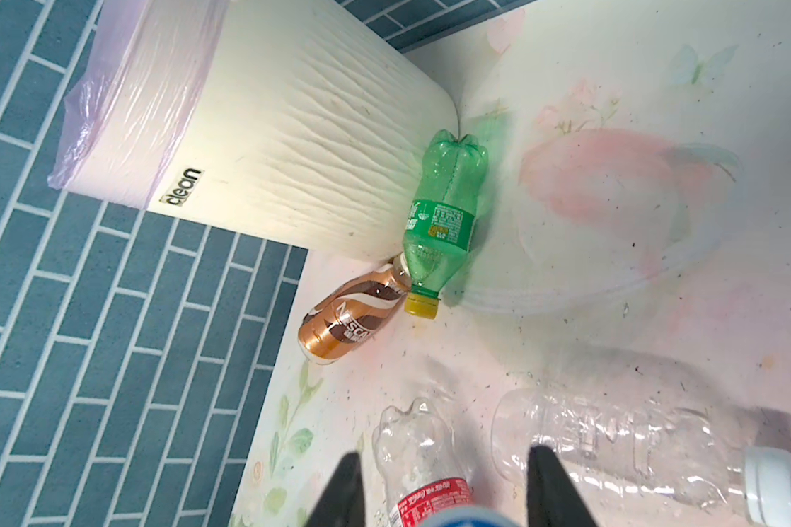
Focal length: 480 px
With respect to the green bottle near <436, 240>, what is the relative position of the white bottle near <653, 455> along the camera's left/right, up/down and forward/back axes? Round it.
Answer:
Right: 13 centimetres / down: 11 centimetres / back: 13 centimetres
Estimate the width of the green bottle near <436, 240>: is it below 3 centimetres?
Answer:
No
